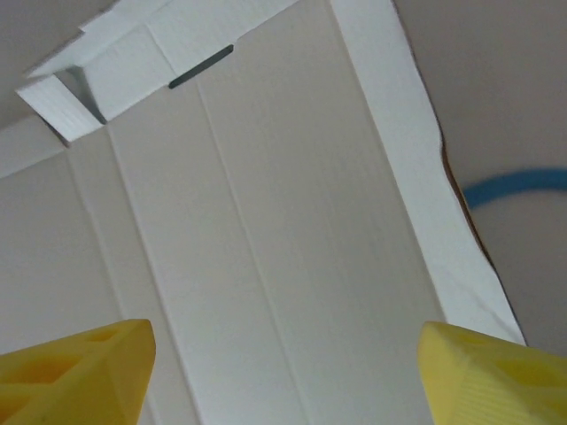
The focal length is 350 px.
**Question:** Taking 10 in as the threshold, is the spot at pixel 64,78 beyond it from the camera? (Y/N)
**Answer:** N

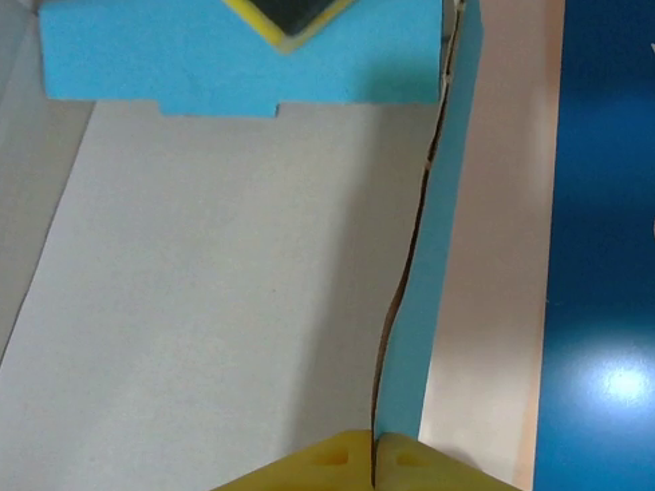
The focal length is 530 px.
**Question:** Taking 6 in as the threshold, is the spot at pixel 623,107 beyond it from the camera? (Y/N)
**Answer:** Y

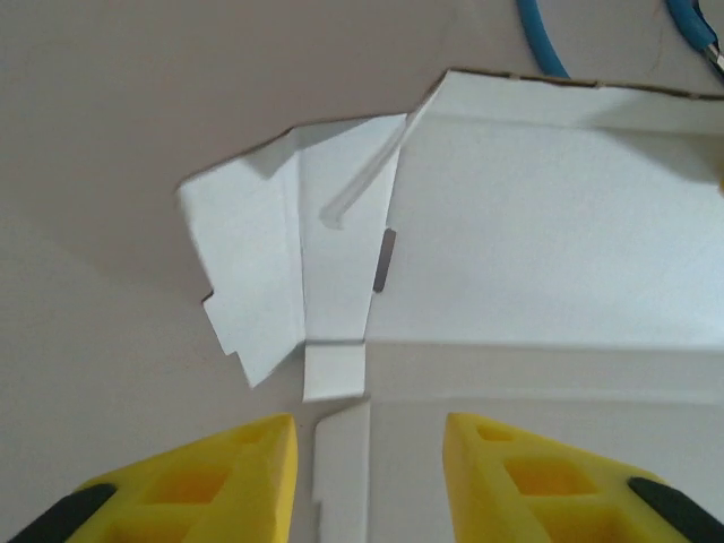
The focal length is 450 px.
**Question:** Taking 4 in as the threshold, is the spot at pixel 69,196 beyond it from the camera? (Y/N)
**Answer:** Y

